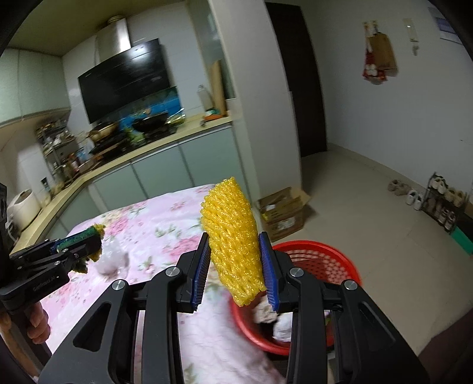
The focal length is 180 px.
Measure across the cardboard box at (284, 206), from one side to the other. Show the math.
True span: about 29.4 cm
Edges: (278, 191), (294, 231)
Span in pixels = sqrt((294 - 278)^2 + (231 - 191)^2) = 43 px
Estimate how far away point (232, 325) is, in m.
0.20
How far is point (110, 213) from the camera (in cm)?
54.8
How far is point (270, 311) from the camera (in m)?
0.28
